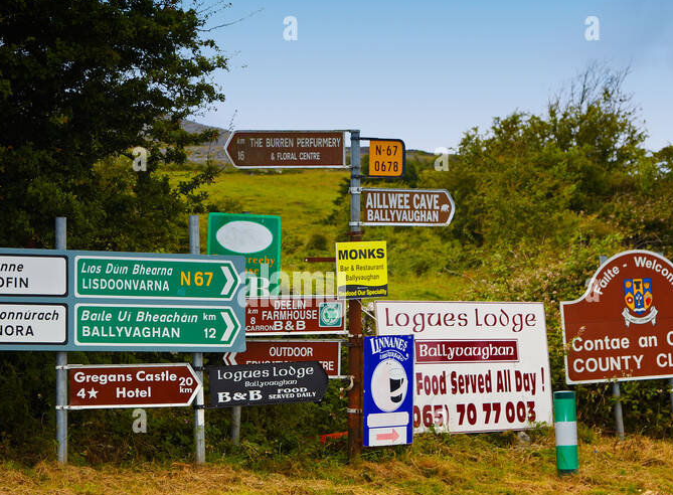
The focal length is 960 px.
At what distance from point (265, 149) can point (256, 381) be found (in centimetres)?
281

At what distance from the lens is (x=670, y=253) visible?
103ft

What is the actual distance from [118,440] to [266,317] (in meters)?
2.60

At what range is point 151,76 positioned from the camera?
13.9 m

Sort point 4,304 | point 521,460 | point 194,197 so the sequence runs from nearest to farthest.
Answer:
point 4,304
point 521,460
point 194,197

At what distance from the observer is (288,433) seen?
12.2 m

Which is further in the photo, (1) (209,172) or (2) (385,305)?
(1) (209,172)

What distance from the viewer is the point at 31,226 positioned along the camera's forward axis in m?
12.4

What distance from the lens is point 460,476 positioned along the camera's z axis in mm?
11613

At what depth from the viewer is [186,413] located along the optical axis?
12.1m

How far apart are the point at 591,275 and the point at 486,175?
56.2 feet

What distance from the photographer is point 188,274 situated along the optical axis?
11.6 meters

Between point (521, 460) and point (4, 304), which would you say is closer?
point (4, 304)

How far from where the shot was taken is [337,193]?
65.3m

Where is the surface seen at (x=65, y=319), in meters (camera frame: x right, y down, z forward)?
(-3.13, 0.83, 10.93)

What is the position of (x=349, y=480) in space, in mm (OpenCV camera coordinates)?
(156, 2723, 11030)

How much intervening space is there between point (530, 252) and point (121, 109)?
8.89 metres

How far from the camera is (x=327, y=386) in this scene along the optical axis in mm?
12214

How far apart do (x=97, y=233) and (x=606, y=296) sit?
300 inches

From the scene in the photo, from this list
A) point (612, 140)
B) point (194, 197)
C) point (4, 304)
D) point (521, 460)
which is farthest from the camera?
point (612, 140)

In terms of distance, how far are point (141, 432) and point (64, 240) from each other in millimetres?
2534

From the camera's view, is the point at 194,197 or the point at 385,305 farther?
the point at 194,197

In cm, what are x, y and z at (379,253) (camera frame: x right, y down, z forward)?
(50, 7, 1116)
